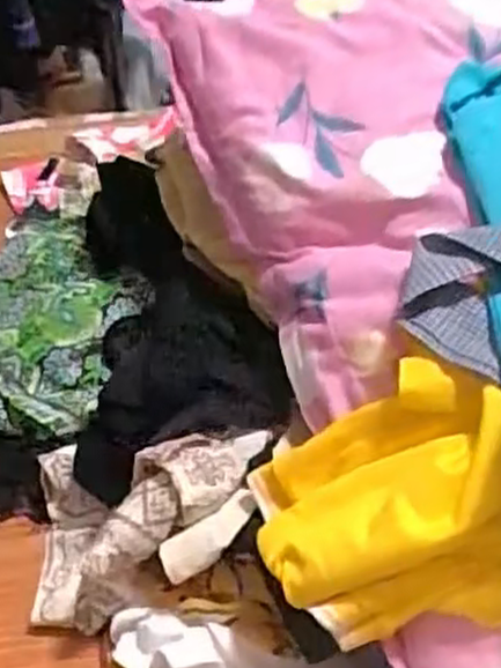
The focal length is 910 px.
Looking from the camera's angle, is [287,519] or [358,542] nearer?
[358,542]

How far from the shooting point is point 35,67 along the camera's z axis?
1.843 m

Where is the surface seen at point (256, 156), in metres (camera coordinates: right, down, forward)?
(0.004, -0.119, 0.618)

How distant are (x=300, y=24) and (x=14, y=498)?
409mm

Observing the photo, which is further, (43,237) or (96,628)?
(43,237)

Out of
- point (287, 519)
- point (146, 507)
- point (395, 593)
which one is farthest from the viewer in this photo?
point (146, 507)

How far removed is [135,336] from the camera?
730mm

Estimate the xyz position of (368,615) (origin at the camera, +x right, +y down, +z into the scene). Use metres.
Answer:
(0.062, 0.149, 0.479)

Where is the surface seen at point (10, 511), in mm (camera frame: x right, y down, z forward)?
(-186, 138, 693)

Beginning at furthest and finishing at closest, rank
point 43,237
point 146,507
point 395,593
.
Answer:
point 43,237 → point 146,507 → point 395,593

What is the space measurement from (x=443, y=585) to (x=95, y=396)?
337 millimetres

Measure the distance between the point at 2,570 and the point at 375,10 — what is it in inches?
18.90

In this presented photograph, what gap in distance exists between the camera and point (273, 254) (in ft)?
2.004

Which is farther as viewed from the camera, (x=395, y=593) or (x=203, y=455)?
(x=203, y=455)

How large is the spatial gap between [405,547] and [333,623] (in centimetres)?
6.0

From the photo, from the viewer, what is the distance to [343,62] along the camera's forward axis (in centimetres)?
64.6

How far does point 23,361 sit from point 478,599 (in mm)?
412

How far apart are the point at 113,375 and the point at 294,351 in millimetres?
189

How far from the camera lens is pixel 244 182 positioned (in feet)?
2.032

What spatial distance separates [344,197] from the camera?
0.592 meters

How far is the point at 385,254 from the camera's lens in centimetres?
57.1

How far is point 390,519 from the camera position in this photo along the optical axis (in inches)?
18.92

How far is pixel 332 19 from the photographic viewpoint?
2.165 feet
